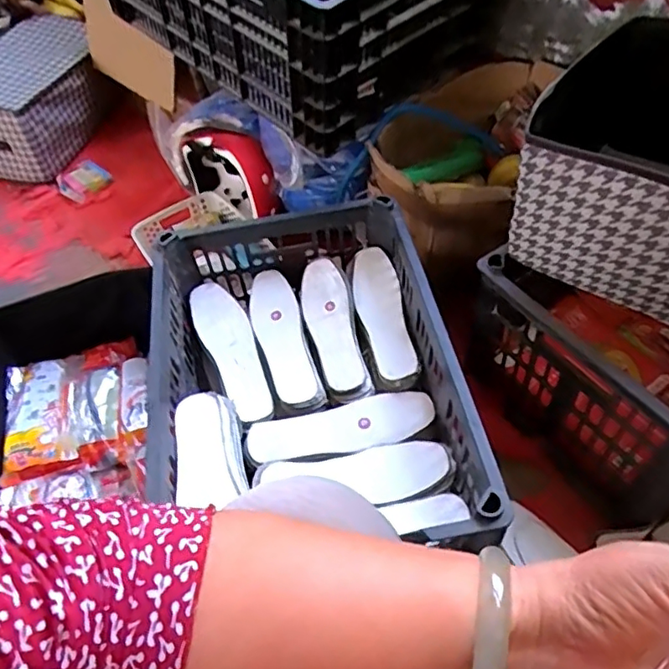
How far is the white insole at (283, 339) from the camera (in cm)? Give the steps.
Opposite edges: (262, 271), (303, 408)
True size ~ 19.9 cm
Size in the image = sqrt((303 - 262)**2 + (408 - 271)**2) = 143 px
Focal length ~ 580 px
Distance = focal length * true size / size in the image = 580 * 19.9 / 143 = 80.7 cm
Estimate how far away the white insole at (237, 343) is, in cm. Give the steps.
Opposite edges: (202, 284), (267, 418)
True size ~ 20.8 cm
Size in the image = sqrt((267 - 202)**2 + (418 - 284)**2) = 149 px
Distance = focal length * true size / size in the image = 580 * 20.8 / 149 = 81.0 cm
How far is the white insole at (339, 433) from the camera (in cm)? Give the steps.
Opposite edges: (245, 450), (435, 408)
True size ~ 24.4 cm
Size in the image = sqrt((435 - 245)**2 + (450 - 408)**2) = 195 px
Distance = focal length * true size / size in the image = 580 * 24.4 / 195 = 72.6 cm
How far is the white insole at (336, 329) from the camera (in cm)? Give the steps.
Opposite edges: (315, 259), (349, 399)
True size ~ 19.9 cm
Size in the image = sqrt((349 - 315)**2 + (399 - 259)**2) = 144 px
Distance = focal length * true size / size in the image = 580 * 19.9 / 144 = 80.2 cm
